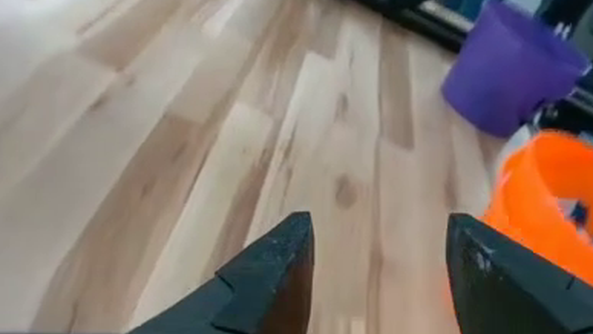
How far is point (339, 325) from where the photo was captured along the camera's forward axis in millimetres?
307

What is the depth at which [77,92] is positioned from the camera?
359 mm

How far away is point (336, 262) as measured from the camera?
0.342 metres

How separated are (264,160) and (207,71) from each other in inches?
4.28

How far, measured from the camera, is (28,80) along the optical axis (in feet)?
1.150

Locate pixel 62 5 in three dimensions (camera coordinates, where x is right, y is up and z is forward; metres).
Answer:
(-0.193, 0.135, 0.424)

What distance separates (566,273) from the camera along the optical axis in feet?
0.243

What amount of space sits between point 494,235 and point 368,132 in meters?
0.391

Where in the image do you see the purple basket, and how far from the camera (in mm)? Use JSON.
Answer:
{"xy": [509, 65], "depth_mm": 520}

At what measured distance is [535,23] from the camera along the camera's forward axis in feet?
1.984

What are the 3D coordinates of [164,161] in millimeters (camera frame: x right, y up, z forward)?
(-89, 4, 347)

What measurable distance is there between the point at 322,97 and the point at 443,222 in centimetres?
17.0

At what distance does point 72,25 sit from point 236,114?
0.488 feet

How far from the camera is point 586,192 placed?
379mm

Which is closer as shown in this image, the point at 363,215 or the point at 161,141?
the point at 161,141

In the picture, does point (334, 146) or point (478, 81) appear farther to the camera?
point (478, 81)

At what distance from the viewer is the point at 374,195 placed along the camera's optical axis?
413 millimetres

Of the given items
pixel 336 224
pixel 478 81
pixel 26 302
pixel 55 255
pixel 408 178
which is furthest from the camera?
pixel 478 81
